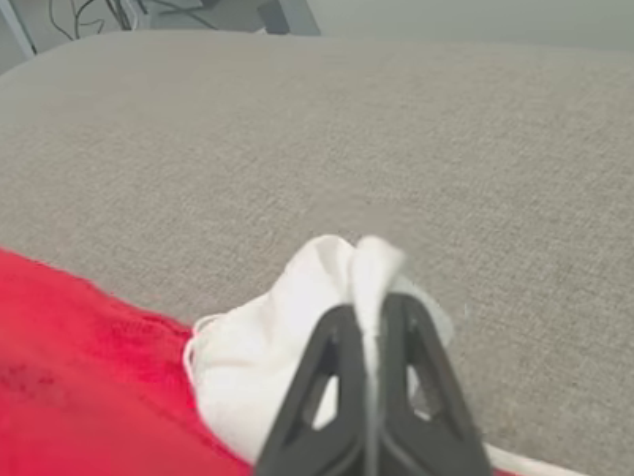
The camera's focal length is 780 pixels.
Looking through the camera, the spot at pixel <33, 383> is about 0.287 m away.
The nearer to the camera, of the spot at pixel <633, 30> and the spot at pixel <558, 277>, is the spot at pixel <558, 277>.
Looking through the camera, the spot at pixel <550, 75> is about 0.351 m away.
